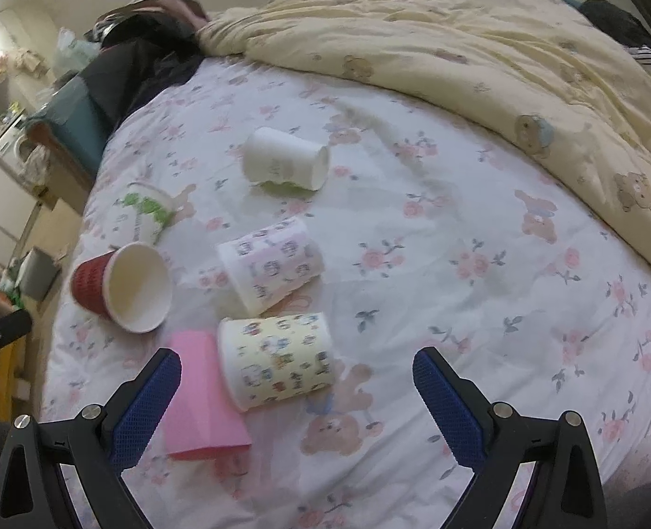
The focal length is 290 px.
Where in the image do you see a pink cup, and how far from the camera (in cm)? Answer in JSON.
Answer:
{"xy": [200, 406], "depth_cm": 16.1}

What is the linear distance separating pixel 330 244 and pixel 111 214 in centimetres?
34.8

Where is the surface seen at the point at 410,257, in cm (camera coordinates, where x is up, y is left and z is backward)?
(0.6, -7.7, -25.5)

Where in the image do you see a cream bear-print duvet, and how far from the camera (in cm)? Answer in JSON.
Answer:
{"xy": [497, 64], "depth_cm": 30.8}

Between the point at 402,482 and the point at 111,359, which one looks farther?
the point at 111,359

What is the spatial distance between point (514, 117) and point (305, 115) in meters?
0.301

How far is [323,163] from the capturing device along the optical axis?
0.998 ft

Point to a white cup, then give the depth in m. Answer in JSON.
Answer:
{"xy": [284, 161], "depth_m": 0.285}

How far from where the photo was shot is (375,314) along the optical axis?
0.233 meters

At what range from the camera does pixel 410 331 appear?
0.220 meters

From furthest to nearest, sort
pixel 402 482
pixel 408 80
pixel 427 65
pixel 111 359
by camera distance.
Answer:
pixel 408 80 → pixel 427 65 → pixel 111 359 → pixel 402 482

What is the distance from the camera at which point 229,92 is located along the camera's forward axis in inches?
19.22

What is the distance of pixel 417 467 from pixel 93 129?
2.536 feet

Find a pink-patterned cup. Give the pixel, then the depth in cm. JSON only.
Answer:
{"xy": [268, 268], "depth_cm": 21.0}

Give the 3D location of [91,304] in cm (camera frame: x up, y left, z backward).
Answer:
(-4.1, 23.5, -21.8)

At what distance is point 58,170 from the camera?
547 millimetres

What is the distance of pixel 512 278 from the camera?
217 millimetres

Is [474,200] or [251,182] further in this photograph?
[251,182]

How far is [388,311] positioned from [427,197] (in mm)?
130

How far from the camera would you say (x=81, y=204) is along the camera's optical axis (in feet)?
2.351

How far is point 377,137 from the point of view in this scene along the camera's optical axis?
0.343 metres

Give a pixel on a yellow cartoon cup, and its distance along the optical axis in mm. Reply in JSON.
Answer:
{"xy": [276, 361], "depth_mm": 171}
